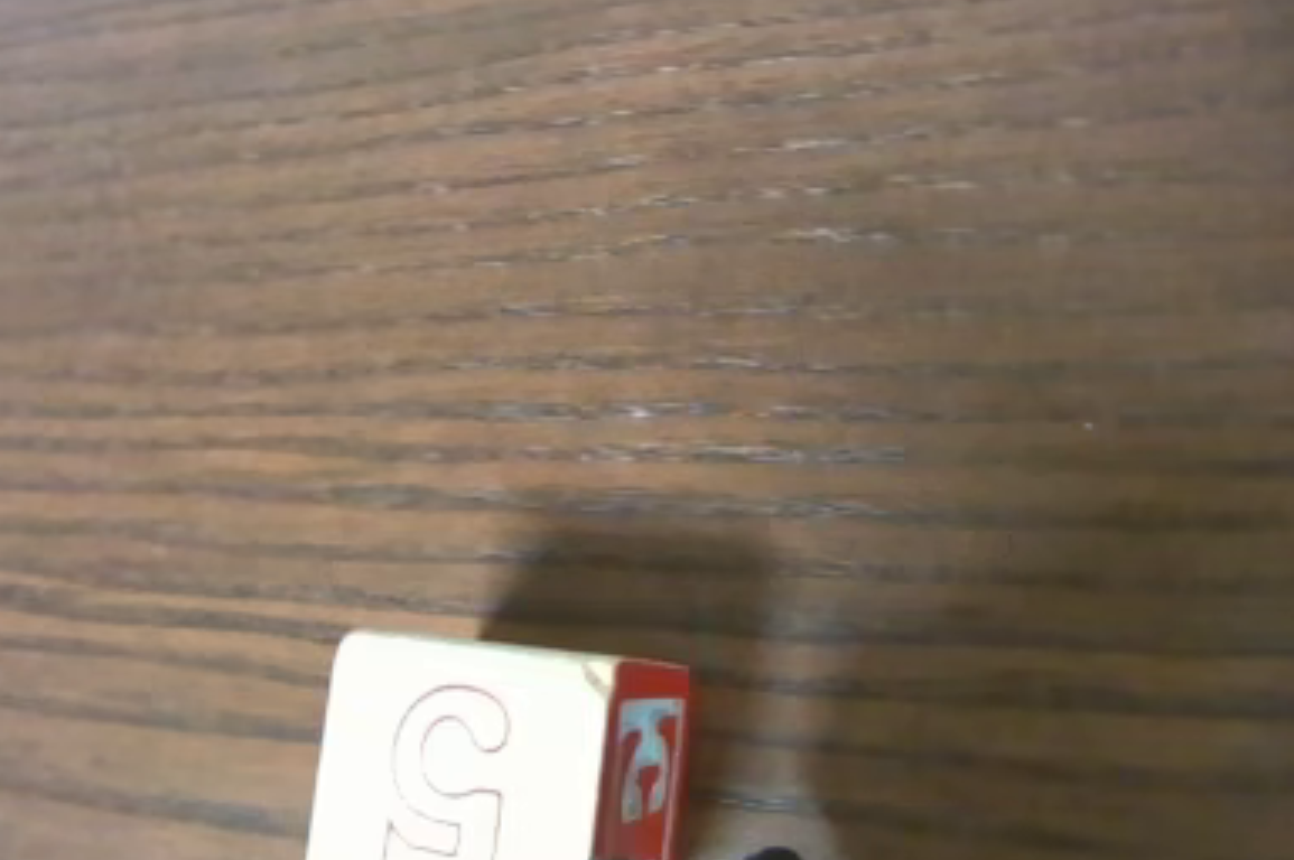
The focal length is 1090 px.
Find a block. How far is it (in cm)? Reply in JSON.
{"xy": [505, 747], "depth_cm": 10.4}
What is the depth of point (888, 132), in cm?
13.6
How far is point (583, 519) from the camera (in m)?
0.139
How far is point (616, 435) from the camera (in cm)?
13.9
